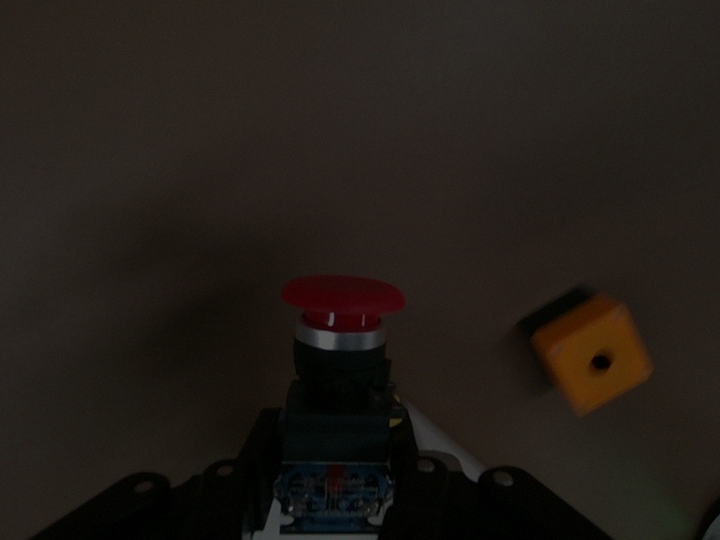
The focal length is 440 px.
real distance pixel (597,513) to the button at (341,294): 54.1 centimeters.
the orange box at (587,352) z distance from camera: 36.8 centimeters.
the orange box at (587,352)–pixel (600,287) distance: 8.6 centimeters.
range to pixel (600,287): 42.1 centimeters.
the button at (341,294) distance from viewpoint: 12.8 centimeters.
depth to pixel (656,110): 37.9 centimeters.
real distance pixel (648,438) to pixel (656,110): 34.6 centimeters.
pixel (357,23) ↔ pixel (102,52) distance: 19.5 centimeters.
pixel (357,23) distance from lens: 33.9 centimeters.
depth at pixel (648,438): 47.8 centimeters.
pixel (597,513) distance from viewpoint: 50.1 centimeters.
